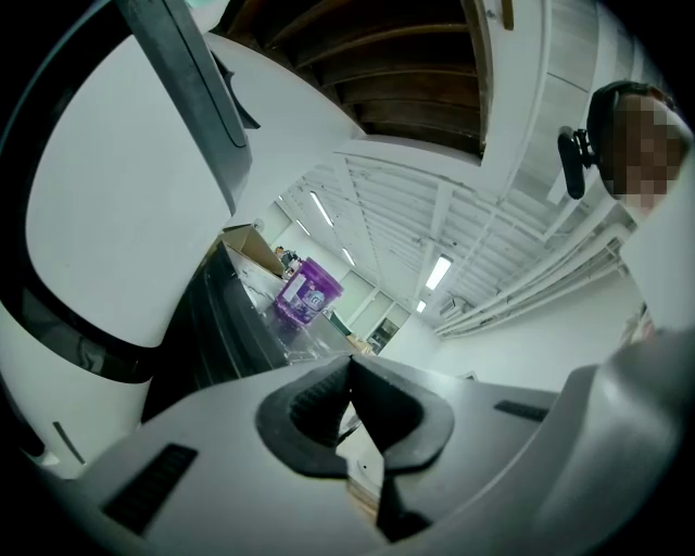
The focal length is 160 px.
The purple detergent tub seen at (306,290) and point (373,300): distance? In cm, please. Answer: 485.1
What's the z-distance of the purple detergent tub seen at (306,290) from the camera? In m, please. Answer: 0.450
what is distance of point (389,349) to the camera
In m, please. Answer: 4.588
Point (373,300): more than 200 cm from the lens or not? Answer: yes
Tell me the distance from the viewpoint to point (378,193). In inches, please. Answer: 97.7
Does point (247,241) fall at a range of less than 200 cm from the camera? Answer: yes
